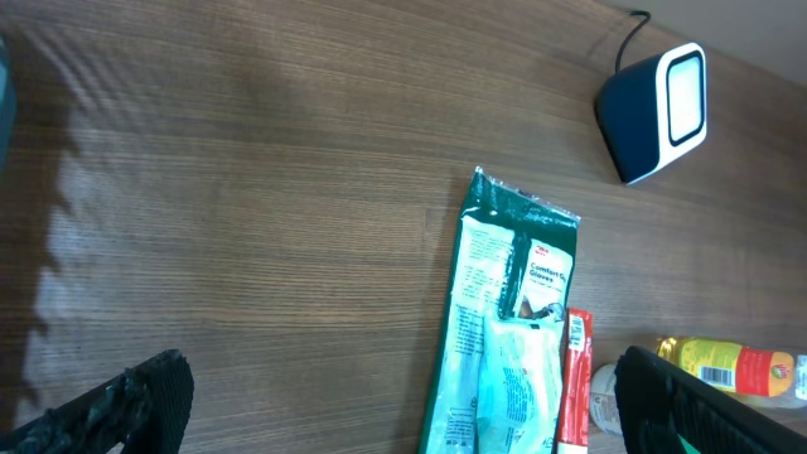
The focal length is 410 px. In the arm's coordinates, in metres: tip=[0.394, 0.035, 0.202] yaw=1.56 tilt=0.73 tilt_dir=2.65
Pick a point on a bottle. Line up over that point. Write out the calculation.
Bottle: at (760, 376)
Spot straight below the gripper: (285, 324)
Offset right in the picture ≈ 0.400 m
Offset up in the picture ≈ -0.048 m
Picture right, in the arm's axes = (cos(yaw), sin(yaw)) = (cos(1.56), sin(1.56)) = (0.011, 1.000)
Picture up, in the arm's axes = (-sin(yaw), cos(yaw)) = (-1.000, 0.011)
Move = offset right × picture right + offset up × picture up = 0.400 × (0.011, 1.000) + (-0.048) × (-1.000, 0.011) = (0.052, 0.399) m
New position = tip + move = (0.394, 0.035) + (0.052, 0.399) = (0.446, 0.434) m
Distance to move = √(0.052² + 0.399²) = 0.402 m
Lined up before the move (within 0.02 m)? 0.402 ≥ 0.02, so no
